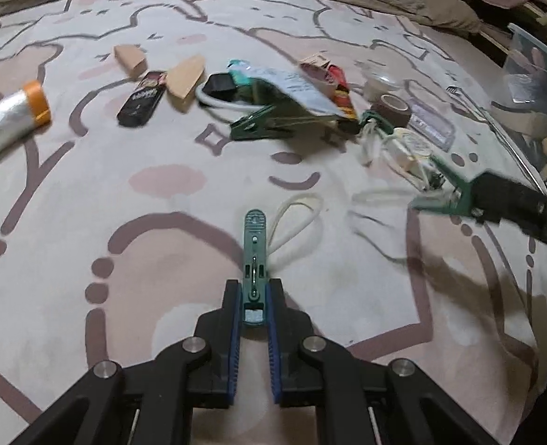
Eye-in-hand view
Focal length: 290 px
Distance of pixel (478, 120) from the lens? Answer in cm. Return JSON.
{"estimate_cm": 36.0}
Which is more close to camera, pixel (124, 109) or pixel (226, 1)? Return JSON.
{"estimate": "pixel (124, 109)"}
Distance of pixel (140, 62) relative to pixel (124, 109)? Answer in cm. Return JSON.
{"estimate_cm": 8.8}
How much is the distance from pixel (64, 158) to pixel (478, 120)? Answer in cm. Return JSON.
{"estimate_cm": 53.7}
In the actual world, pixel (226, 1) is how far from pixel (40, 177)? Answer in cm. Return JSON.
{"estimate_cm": 50.7}
